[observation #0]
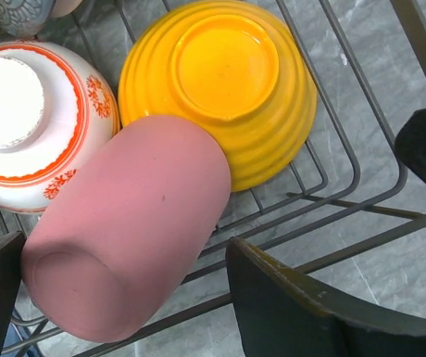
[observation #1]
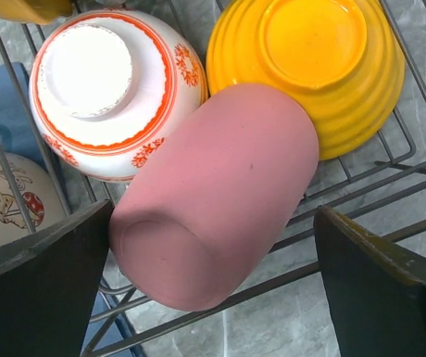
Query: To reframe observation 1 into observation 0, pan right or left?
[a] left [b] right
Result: b
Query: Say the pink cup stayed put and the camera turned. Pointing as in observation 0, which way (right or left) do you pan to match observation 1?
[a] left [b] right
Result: a
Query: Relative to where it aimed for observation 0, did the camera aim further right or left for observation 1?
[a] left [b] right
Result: a
